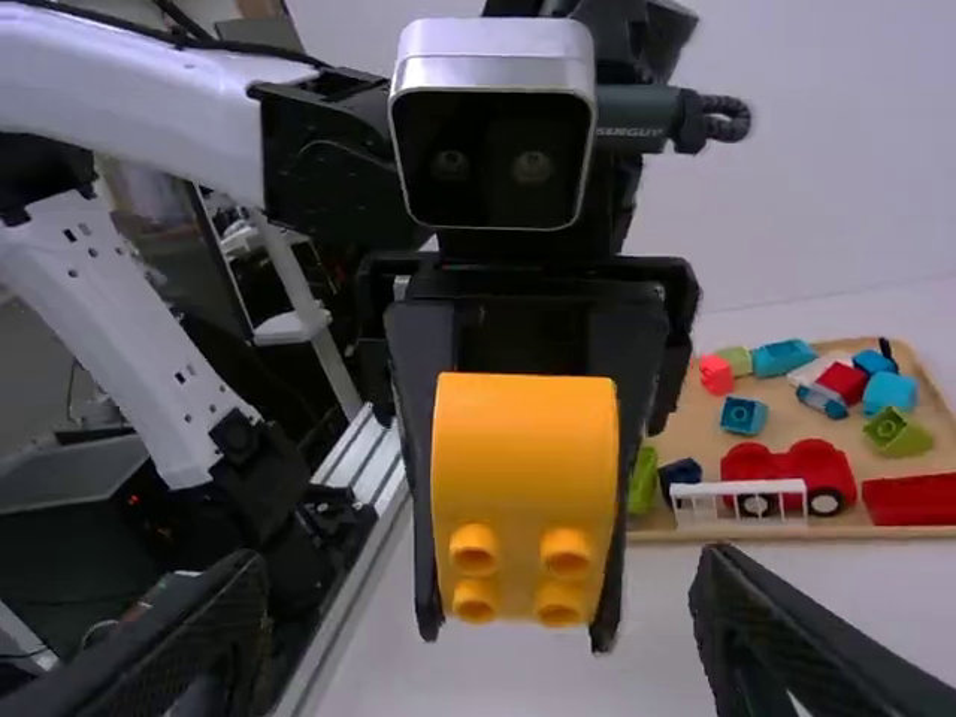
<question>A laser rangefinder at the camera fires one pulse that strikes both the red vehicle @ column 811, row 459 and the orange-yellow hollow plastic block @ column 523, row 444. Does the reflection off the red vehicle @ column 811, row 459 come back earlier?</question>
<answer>no</answer>
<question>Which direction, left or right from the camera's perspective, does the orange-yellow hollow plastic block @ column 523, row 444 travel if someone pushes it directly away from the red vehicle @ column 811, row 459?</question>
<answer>left</answer>
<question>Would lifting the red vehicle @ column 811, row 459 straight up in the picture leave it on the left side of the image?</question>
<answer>no</answer>
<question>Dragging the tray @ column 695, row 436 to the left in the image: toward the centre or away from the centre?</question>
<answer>toward the centre</answer>
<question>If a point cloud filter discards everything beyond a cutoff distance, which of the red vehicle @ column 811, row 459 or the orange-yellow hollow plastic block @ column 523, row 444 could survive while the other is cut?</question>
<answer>the orange-yellow hollow plastic block</answer>
